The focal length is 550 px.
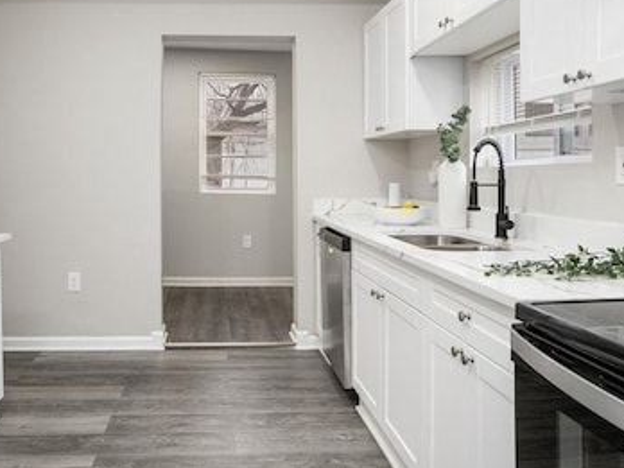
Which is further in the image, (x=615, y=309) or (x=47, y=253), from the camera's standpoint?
(x=47, y=253)

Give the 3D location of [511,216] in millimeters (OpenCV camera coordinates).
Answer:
(859, -91, 2565)

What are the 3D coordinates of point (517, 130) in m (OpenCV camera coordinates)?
(0.92, -0.49, 2.63)

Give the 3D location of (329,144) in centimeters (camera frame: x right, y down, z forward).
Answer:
(10, -63, 379)

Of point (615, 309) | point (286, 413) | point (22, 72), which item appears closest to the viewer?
point (615, 309)

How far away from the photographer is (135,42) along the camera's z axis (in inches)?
138

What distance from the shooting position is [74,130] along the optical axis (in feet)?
11.5

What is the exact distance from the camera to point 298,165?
3765mm

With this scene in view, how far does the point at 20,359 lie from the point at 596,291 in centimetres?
327

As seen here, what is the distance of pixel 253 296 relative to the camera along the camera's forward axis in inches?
208

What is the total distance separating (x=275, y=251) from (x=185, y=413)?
320 cm

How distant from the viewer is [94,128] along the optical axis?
352 cm

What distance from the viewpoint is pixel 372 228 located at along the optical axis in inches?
117

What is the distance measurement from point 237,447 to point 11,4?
3.14 m

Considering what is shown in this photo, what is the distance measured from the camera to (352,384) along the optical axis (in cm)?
291

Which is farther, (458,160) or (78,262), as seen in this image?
(78,262)

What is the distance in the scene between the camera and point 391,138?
3.84 metres

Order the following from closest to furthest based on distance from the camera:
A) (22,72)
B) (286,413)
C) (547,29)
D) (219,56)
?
(547,29), (286,413), (22,72), (219,56)

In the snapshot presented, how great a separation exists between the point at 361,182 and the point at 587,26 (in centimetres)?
234

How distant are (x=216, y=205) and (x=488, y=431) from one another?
14.7ft

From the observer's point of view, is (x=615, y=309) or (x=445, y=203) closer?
(x=615, y=309)

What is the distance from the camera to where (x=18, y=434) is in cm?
238

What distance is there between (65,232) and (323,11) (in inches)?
92.2
